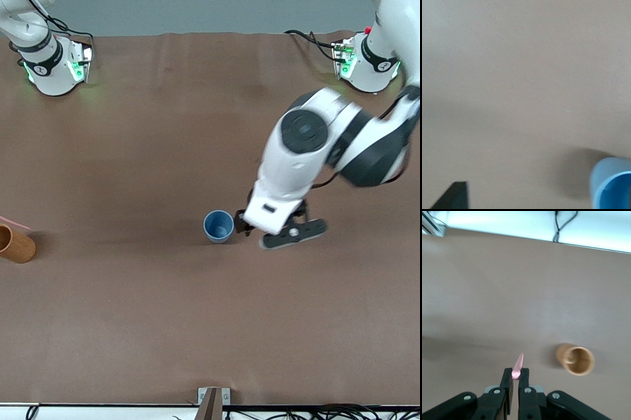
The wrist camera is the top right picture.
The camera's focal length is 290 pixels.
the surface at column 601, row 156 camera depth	40.9 cm
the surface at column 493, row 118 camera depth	41.5 cm
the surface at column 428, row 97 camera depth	41.9 cm
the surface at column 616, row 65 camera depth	39.0 cm
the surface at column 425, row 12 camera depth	40.5 cm
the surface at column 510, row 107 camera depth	41.1 cm
